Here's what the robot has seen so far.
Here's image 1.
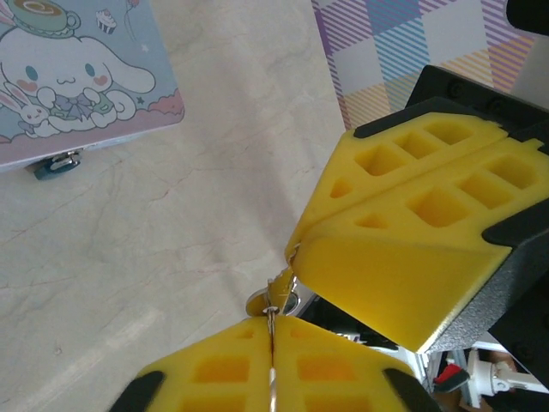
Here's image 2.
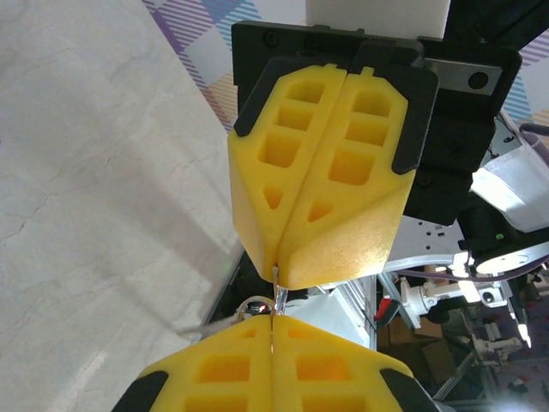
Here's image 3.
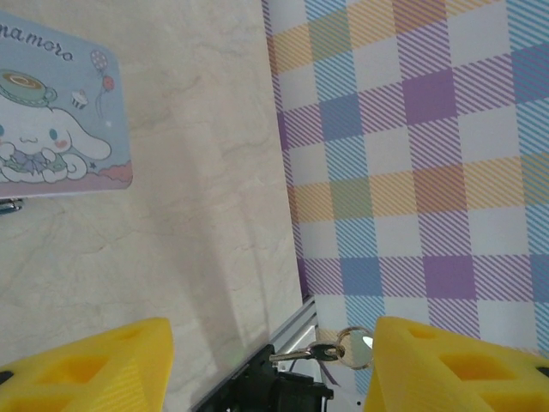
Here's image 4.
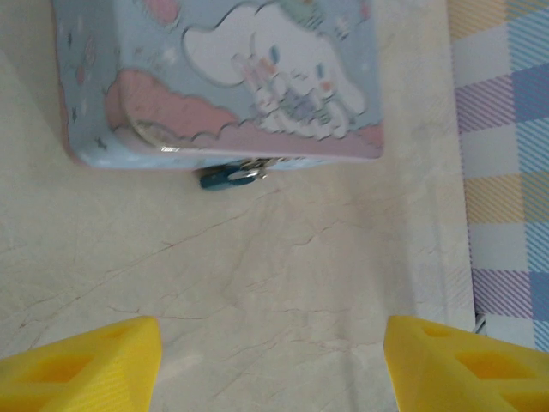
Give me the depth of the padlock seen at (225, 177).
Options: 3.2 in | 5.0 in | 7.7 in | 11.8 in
7.7 in

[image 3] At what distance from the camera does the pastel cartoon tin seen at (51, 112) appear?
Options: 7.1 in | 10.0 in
10.0 in

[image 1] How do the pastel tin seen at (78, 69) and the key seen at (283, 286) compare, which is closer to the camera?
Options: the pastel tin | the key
the key

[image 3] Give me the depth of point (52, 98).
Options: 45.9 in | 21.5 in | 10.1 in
10.1 in

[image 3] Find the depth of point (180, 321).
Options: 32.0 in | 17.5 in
17.5 in

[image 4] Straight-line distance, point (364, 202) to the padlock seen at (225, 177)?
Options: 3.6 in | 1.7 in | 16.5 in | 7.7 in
7.7 in

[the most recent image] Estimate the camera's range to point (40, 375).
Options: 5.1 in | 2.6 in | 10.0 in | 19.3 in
2.6 in

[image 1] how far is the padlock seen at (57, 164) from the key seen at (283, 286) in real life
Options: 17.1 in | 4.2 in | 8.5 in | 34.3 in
8.5 in

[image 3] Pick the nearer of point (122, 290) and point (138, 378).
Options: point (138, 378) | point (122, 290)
point (138, 378)

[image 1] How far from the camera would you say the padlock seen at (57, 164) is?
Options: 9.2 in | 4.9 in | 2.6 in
9.2 in

